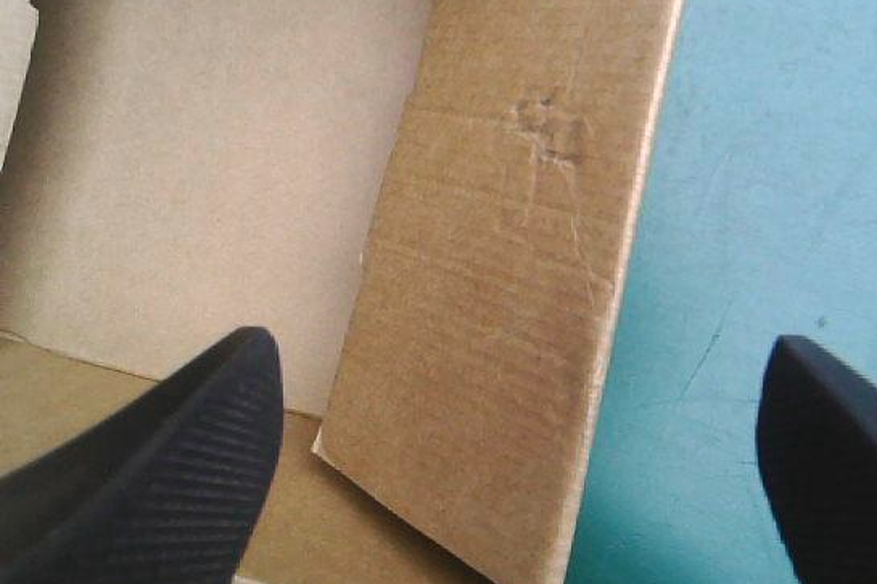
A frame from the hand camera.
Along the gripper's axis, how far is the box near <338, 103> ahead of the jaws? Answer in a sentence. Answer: The gripper's remaining advance to be level with the box near <338, 103> is 7.4 in.
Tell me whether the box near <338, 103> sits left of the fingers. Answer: Yes.
